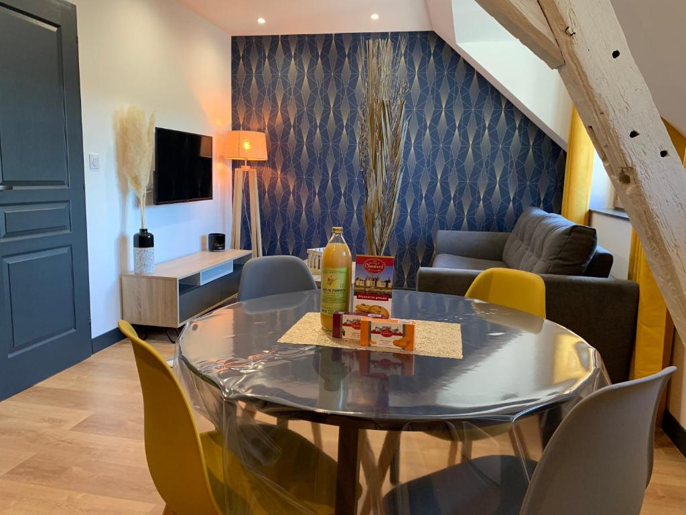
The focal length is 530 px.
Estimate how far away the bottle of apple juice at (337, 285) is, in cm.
151.9
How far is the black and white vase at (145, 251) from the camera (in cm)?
373.0
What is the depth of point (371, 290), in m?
1.502
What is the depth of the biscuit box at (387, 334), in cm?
141.8
